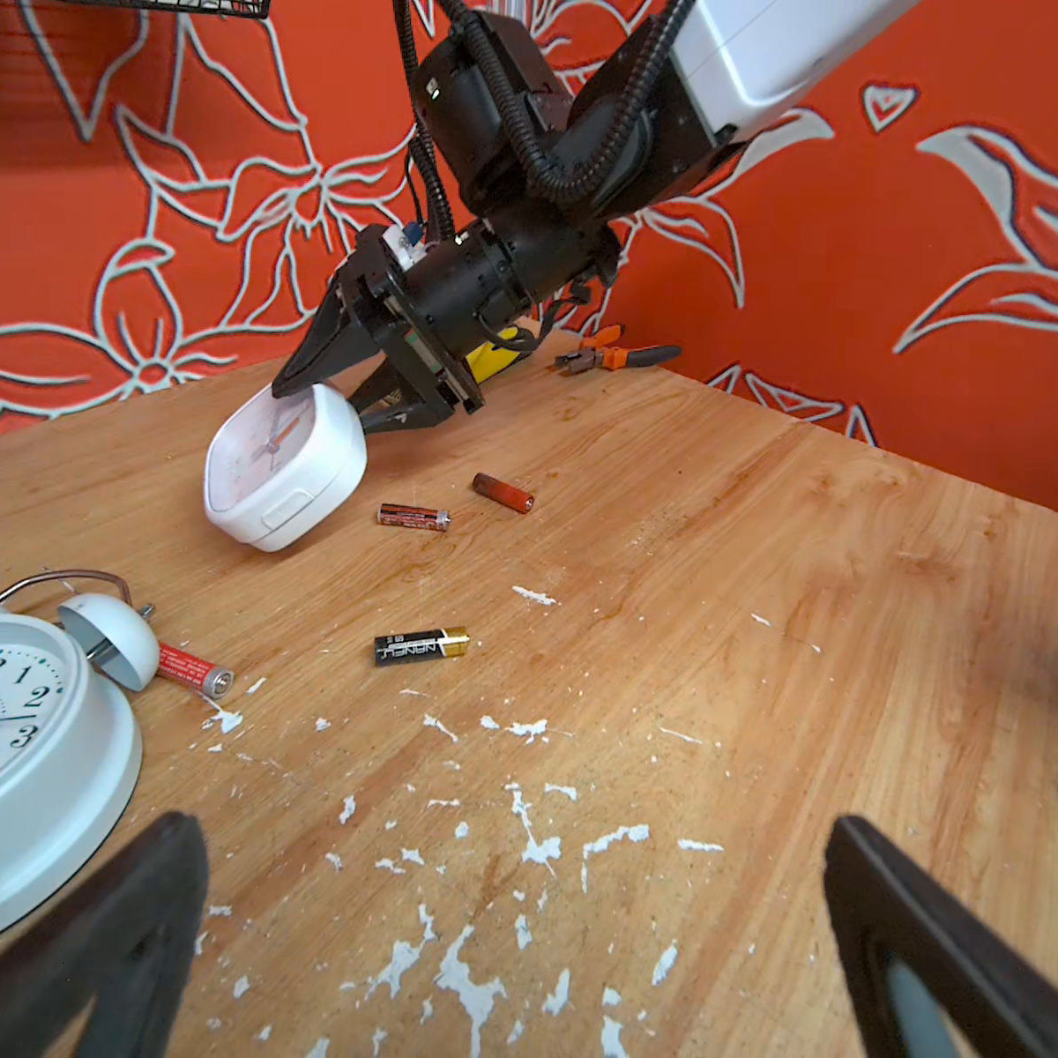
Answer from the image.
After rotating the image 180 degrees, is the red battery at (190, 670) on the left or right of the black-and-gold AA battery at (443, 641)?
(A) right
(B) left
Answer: (A) right
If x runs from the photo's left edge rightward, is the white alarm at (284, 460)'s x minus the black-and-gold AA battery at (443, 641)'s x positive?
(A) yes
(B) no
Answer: (B) no
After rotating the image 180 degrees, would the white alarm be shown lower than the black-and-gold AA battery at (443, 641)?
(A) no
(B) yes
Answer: (B) yes
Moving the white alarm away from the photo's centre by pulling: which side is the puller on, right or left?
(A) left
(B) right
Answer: (A) left
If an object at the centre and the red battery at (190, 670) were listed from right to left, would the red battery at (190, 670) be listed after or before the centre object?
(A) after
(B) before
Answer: (A) after
